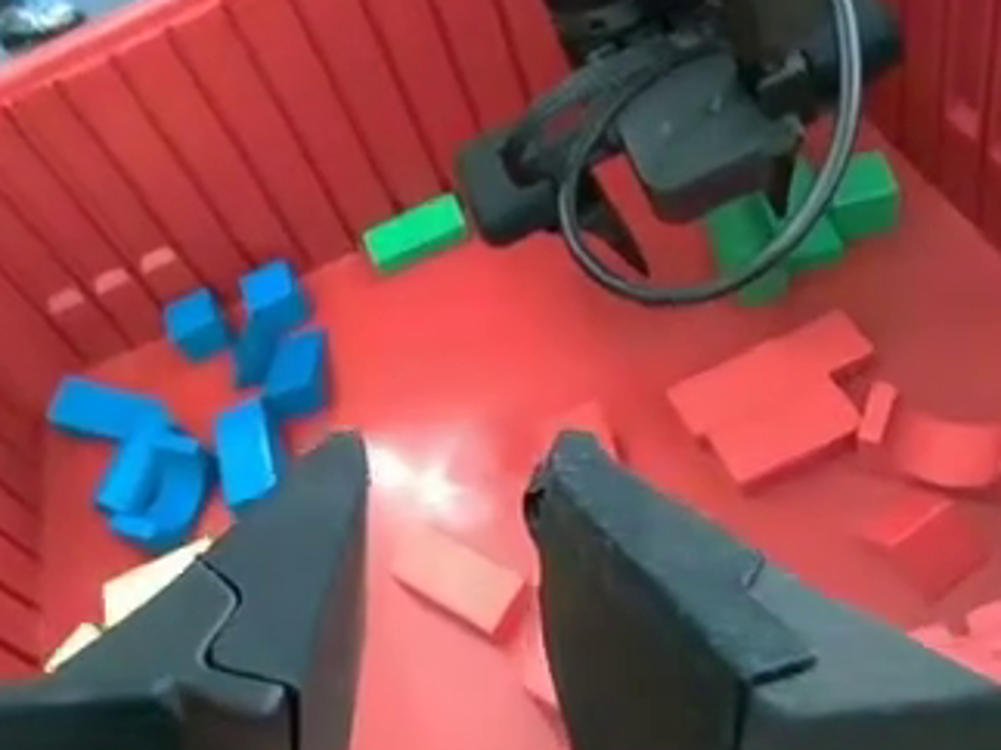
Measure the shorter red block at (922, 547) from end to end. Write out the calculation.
Real size ~ 3.4 cm
Opposite edges: (899, 571), (958, 511)
Size in pixels = sqrt((958 - 899)**2 + (571 - 511)**2) = 84 px
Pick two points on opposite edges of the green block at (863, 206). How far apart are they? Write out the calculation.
Real size ~ 4.2 cm
Opposite edges: (863, 153), (863, 237)
Size in pixels = 237 - 153 = 84 px
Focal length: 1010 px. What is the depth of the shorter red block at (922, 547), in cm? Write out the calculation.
Distance from the camera = focal length * real size / size in pixels = 1010 * 3.4 / 84 = 40.9 cm
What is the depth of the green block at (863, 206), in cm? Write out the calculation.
Distance from the camera = focal length * real size / size in pixels = 1010 * 4.2 / 84 = 50.5 cm
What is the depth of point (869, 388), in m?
0.461
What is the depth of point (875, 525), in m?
0.418
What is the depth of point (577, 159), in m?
0.386
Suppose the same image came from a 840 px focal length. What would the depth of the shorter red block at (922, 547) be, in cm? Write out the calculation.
Distance from the camera = focal length * real size / size in pixels = 840 * 3.4 / 84 = 34.0 cm
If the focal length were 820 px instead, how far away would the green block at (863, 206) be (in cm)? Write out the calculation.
Distance from the camera = focal length * real size / size in pixels = 820 * 4.2 / 84 = 41.0 cm
